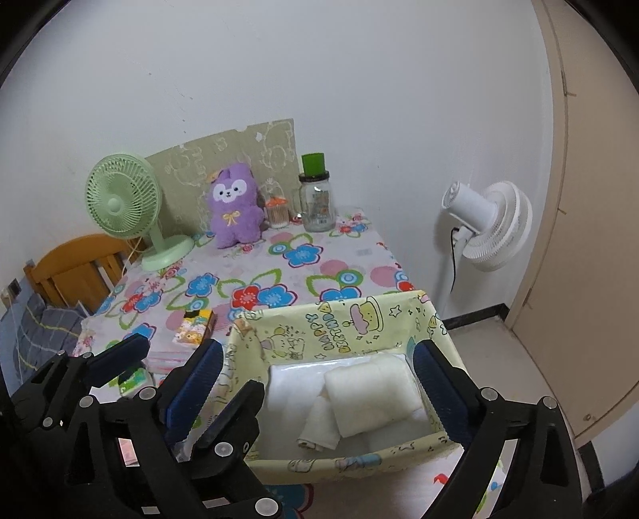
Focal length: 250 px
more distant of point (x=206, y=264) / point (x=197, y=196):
point (x=197, y=196)
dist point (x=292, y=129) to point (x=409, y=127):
334 mm
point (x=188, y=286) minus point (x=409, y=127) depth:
-118 mm
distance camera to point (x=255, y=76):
471 mm
